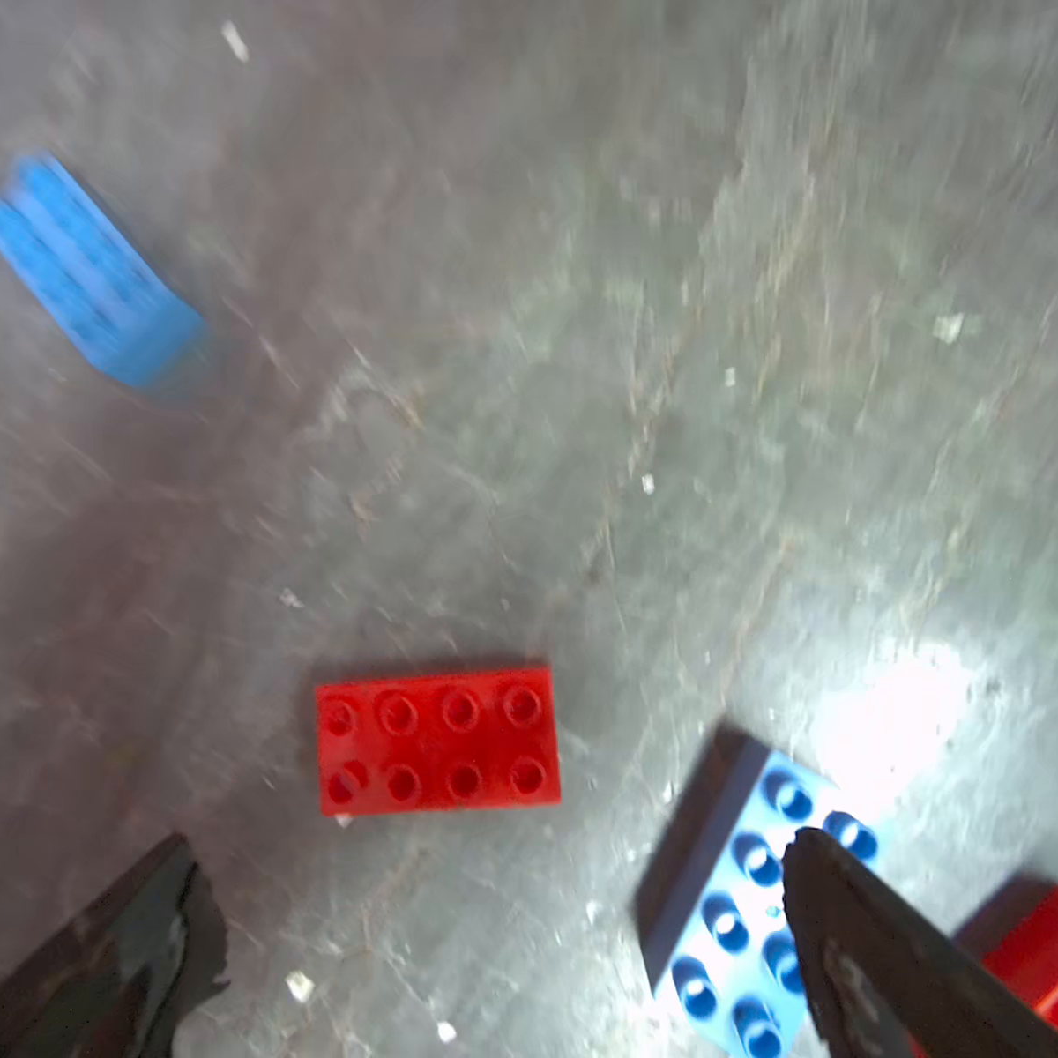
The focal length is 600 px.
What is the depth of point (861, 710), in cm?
16.3
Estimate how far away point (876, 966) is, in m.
0.074
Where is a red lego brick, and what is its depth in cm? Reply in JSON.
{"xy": [431, 743], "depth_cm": 15.5}
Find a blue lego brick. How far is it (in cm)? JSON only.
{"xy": [120, 314], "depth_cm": 17.8}
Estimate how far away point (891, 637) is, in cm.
16.4
